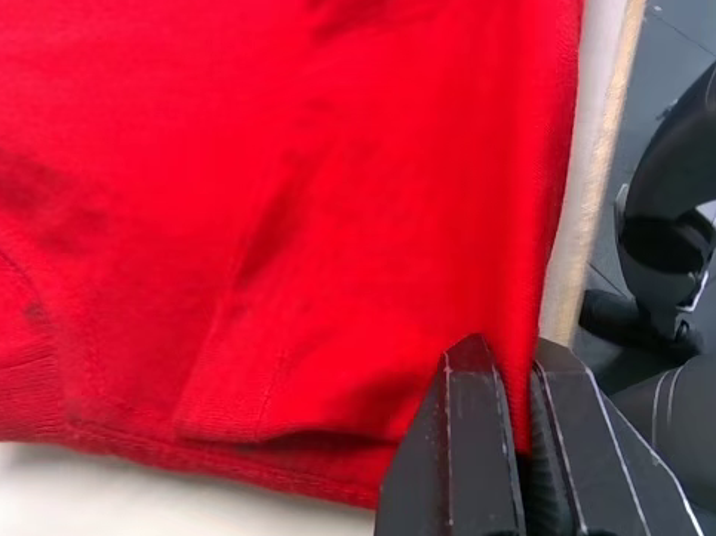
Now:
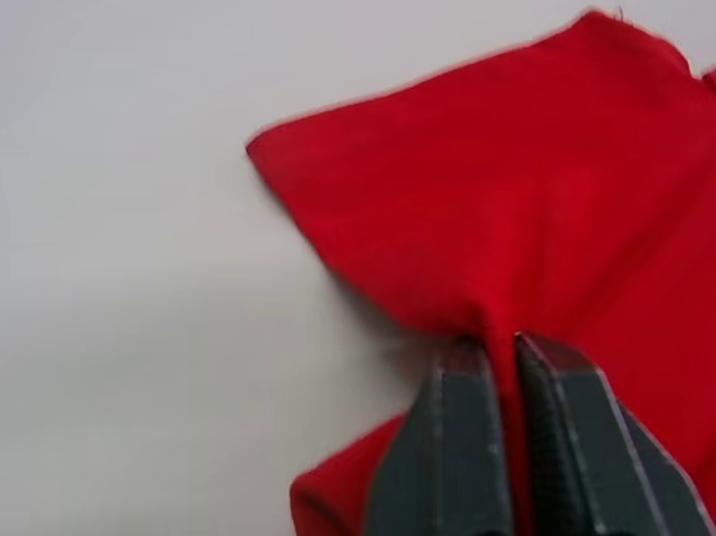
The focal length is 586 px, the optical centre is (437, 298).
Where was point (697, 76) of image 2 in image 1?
out of view
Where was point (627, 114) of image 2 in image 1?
out of view
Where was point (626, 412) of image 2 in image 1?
on the gripper
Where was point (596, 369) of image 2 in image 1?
on the gripper
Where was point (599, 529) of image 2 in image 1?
on the gripper
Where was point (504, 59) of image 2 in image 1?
out of view
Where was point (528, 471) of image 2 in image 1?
on the gripper
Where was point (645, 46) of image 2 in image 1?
out of view
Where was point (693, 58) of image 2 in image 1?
out of view
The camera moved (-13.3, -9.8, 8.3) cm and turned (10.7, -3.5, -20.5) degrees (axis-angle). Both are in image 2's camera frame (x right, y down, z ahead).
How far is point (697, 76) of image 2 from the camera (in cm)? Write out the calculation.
Match in image 1: out of view, so can't triangulate
Depth by eye ≈ 18.0 cm
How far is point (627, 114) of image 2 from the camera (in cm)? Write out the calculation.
Match in image 1: out of view, so can't triangulate
Depth by eye ≈ 15.8 cm
